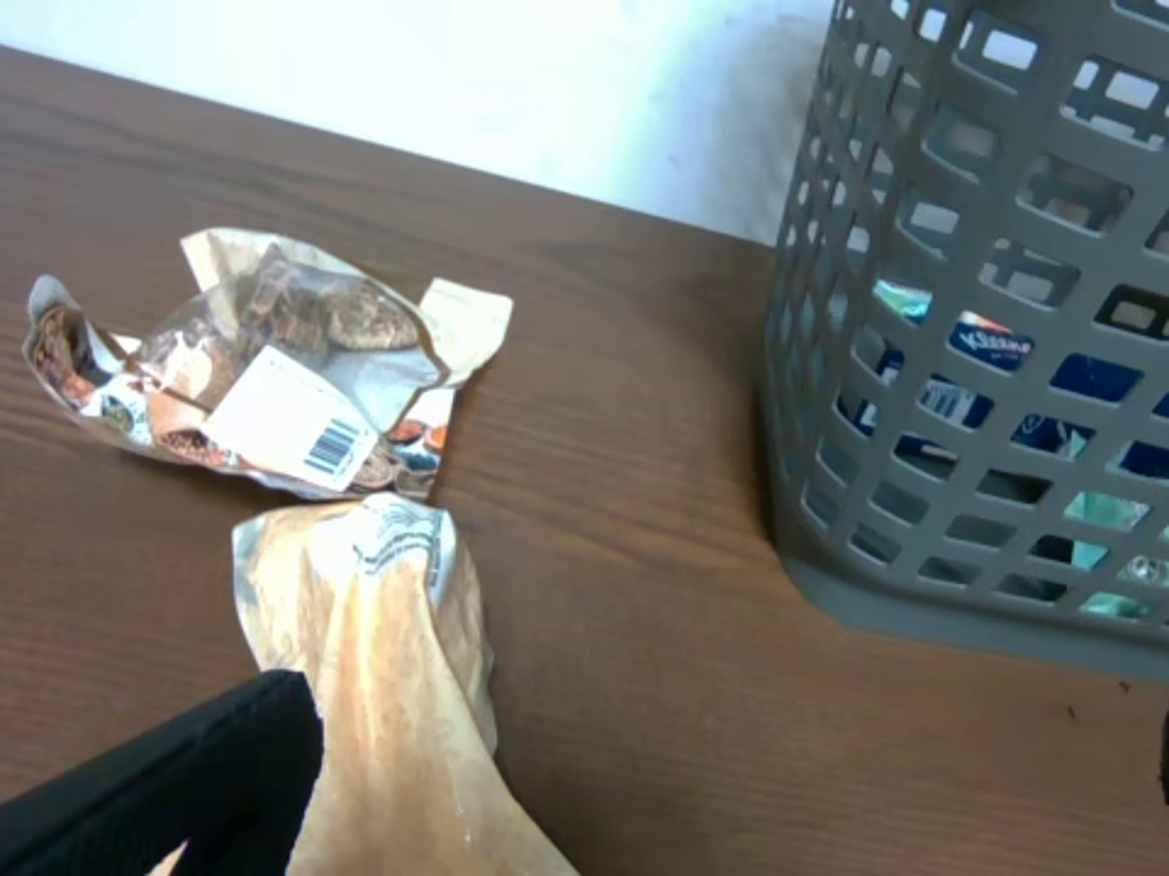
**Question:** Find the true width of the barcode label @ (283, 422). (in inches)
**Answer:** 1.9 in

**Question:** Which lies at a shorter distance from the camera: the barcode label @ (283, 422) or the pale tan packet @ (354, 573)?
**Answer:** The pale tan packet

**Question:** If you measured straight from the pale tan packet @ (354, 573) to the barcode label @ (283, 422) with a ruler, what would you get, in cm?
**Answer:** 8.4 cm

